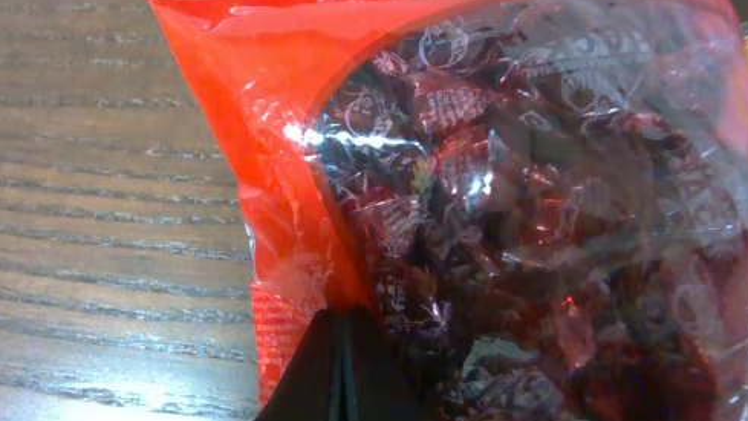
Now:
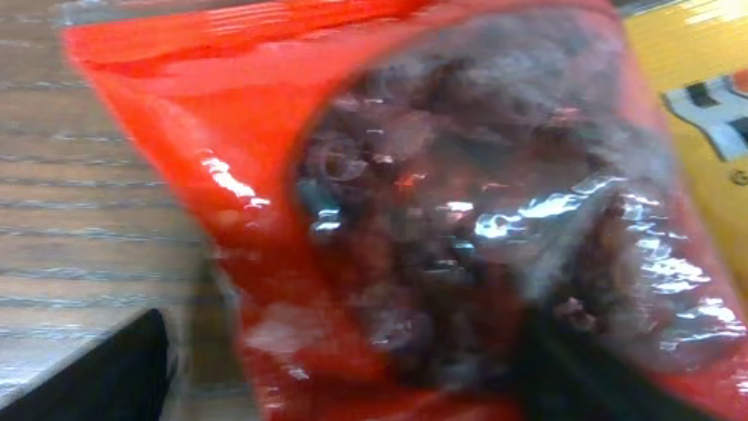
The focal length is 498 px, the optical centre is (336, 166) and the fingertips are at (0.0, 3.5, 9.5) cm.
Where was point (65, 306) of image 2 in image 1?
[147, 318]
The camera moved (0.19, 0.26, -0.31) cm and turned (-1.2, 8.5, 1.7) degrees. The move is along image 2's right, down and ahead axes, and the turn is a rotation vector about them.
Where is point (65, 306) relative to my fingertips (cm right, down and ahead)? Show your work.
In image 1: (147, 318)
Lens distortion: small
With the camera's turn undone = (147, 318) rotated by (1.2, -8.5, -1.7) degrees = (63, 324)
Disparity in y = 324 - 306 = 18 px
Pixels from centre = 324 - 166 = 158 px
Depth = (focal length * move down - pixels from centre * move ahead) / disparity = (498 * 0.26 - 158 * (-0.31)) / 18 = (129.48 - (-48.98)) / 18 = 178.46 / 18 = 9.9 cm
Right of the camera = (x - centre x) * depth / focal length = (65 - 336) * 9.9 / 498 = -5.4 cm
Down from the camera = (y - centre y) * depth / focal length = (306 - 166) * 9.9 / 498 = 2.8 cm
Offset = (right, down, depth) - fingertips = (-5.4, 2.8, 9.9) - (0.0, 3.5, 9.5) = (-5.4, -0.7, 0.4) cm
Is that point where the fingertips would close? no
